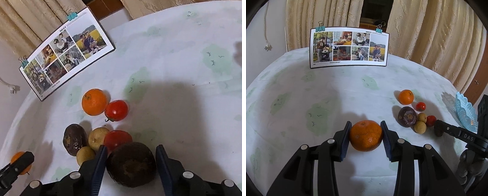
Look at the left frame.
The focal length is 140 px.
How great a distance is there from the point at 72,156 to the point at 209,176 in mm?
169

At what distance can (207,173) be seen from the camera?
8.3 centimetres

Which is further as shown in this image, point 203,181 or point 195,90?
point 195,90

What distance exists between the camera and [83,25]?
1.063ft

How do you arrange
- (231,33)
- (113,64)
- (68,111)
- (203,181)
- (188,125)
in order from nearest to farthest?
(203,181) → (188,125) → (231,33) → (68,111) → (113,64)

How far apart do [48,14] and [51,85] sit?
1.295 feet

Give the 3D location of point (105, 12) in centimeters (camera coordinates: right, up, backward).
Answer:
(-8.9, 44.7, -62.7)

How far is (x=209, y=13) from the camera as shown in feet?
0.825

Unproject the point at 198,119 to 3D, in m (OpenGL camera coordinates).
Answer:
(0.074, -0.020, -0.119)

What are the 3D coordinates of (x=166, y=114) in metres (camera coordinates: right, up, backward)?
(0.049, -0.017, -0.144)

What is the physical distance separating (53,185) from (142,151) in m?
0.071

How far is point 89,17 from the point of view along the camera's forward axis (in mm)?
315

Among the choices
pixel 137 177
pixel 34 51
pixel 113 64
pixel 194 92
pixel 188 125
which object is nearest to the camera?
pixel 137 177

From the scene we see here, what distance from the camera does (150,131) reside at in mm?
141

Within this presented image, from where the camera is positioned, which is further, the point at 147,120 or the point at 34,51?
the point at 34,51

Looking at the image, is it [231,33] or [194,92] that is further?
[231,33]

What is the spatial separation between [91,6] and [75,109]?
24.06 inches

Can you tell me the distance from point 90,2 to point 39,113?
1.917ft

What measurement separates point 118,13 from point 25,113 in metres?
0.627

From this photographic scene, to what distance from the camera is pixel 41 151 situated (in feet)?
0.759

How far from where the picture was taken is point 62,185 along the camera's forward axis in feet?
0.206

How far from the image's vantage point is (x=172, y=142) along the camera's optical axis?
0.119 metres

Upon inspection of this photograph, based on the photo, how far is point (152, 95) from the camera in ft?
0.568
